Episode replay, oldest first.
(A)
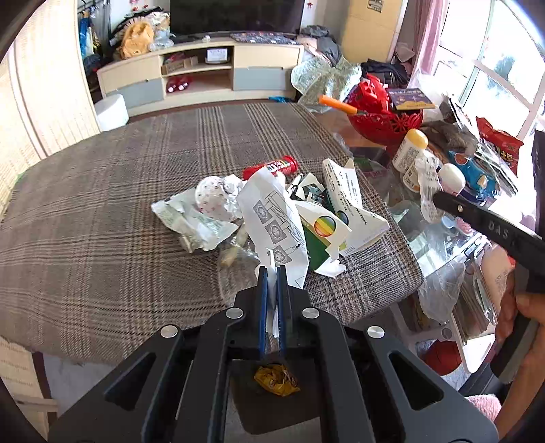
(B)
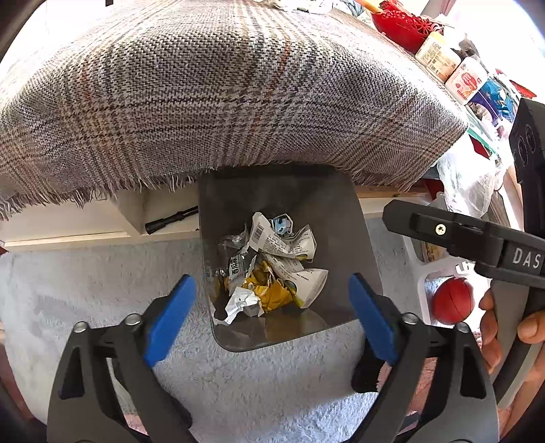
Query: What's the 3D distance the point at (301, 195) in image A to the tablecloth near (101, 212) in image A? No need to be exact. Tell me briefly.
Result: Roughly 32 cm.
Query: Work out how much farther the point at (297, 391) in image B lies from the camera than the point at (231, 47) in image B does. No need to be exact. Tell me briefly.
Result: 25 cm more distance.
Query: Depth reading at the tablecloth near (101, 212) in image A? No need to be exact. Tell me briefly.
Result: Somewhere near 26 cm.
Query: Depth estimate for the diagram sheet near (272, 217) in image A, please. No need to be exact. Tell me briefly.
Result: 14 cm, roughly.
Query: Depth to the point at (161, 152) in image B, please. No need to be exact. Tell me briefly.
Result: Depth: 15 cm.
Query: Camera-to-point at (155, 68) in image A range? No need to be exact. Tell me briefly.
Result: That's 96 cm.
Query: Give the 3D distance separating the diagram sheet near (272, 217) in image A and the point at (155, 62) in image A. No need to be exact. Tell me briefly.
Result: Just about 151 cm.
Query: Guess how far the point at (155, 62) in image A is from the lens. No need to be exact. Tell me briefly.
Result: Looks like 92 cm.
